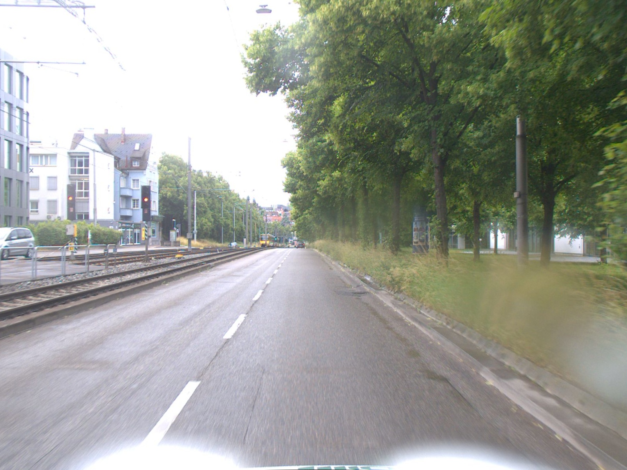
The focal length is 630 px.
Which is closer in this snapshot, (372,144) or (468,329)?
(468,329)

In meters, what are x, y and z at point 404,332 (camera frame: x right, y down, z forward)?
(1.56, 1.59, 10.87)

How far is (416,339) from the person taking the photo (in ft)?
32.7

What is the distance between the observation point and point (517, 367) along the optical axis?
284 inches

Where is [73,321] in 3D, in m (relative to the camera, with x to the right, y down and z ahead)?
(-4.26, 1.46, 11.27)

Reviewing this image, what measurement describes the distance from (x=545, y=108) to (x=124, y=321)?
1358 cm

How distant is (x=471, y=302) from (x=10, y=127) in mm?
62852

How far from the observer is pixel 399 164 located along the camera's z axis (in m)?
25.6

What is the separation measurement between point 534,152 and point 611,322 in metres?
18.5

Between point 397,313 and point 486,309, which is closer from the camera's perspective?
point 486,309

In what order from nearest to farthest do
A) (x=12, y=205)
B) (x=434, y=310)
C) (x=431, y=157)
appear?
(x=434, y=310) → (x=431, y=157) → (x=12, y=205)

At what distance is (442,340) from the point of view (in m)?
9.48

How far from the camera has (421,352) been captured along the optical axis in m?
9.00

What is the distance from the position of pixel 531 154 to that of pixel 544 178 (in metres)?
3.61

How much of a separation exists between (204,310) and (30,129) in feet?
205

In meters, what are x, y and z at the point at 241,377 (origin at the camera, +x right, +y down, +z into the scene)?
(-0.81, 1.52, 7.10)

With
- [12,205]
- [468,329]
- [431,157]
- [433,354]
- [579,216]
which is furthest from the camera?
[12,205]

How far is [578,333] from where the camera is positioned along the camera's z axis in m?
6.09

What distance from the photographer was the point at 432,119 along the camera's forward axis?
1636 centimetres

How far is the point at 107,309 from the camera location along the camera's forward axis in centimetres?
1310

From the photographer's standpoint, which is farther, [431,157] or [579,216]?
[579,216]

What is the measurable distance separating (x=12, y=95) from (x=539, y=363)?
6611cm

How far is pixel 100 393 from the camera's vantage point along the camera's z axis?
20.3 feet
